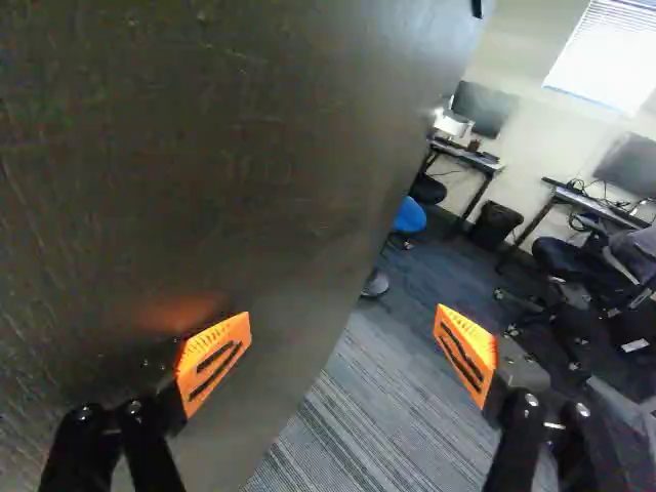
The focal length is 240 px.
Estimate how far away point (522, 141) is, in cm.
224.1
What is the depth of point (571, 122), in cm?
198.5
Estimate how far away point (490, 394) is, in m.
0.12
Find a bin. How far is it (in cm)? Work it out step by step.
Pixel: (497, 220)
Edges: (485, 248), (506, 207)
Size in the image = √((506 - 485)² + (248 - 207)²) = 46 px
Actual size ≈ 44.3 cm
Depth = focal length · actual size / size in the image = 240 · 44.3 / 46 = 231.1 cm
